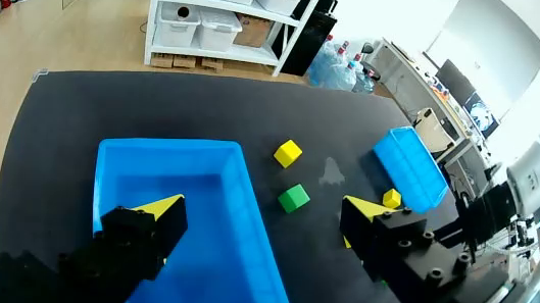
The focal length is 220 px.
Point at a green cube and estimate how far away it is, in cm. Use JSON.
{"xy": [295, 197], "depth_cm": 29.4}
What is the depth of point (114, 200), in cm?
20.4
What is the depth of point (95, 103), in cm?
28.0
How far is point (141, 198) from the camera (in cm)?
22.8
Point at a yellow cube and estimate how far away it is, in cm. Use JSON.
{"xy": [288, 152], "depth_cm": 34.8}
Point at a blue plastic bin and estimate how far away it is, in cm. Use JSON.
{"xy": [410, 166], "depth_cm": 40.1}
